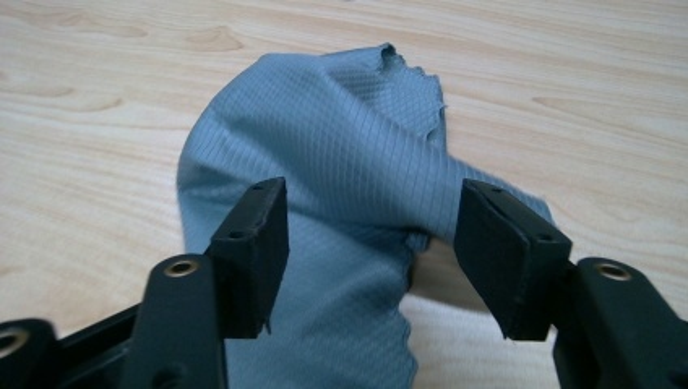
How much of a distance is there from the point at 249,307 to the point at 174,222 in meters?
0.102

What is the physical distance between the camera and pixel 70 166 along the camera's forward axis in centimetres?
17.3

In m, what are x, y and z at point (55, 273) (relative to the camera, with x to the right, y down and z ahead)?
(-0.119, 0.033, 0.144)

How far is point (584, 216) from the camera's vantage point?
152 millimetres

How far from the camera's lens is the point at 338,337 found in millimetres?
125

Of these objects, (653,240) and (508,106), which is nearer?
(653,240)

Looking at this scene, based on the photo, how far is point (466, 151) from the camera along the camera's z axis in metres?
0.172

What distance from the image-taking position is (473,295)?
13.6 centimetres

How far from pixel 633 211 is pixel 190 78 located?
234mm

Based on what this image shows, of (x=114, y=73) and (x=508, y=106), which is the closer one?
(x=508, y=106)

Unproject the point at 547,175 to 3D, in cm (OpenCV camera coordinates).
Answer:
(9.5, -0.9, 16.3)

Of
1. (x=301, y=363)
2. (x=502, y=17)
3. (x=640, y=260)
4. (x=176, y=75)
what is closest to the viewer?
(x=301, y=363)

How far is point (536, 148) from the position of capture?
17.2 cm

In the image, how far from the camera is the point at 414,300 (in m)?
0.135

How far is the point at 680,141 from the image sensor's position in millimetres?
172

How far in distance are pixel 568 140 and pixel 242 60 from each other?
0.604 ft

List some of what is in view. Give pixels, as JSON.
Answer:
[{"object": "crumpled grey cloth", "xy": [341, 162]}]

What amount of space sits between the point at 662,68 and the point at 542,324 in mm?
214
